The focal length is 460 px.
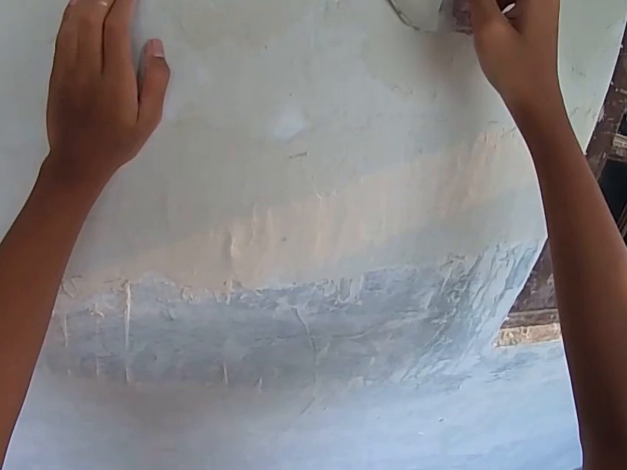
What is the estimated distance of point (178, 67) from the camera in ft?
1.049

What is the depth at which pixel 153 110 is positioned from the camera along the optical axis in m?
0.313

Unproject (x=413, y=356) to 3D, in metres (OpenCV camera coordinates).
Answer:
(0.138, 0.164, 0.595)

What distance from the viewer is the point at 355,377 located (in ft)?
1.974

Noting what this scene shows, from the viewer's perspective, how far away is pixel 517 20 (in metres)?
0.255

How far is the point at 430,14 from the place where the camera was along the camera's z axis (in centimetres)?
31.1

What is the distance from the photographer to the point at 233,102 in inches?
13.69

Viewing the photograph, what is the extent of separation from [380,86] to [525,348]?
50.1cm

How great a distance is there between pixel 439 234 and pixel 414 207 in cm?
5.2

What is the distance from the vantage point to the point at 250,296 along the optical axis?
1.565 feet

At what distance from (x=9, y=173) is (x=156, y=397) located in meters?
0.366

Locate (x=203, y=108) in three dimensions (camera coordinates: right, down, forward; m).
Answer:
(-0.086, -0.100, 0.345)

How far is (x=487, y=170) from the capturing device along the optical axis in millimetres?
436

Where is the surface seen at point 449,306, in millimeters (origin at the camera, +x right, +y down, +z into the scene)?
(170, 88, 548)

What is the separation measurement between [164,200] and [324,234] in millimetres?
156

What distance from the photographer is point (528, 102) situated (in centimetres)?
27.8

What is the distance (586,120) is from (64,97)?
50.2 centimetres

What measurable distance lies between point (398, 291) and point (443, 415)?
35.7 cm
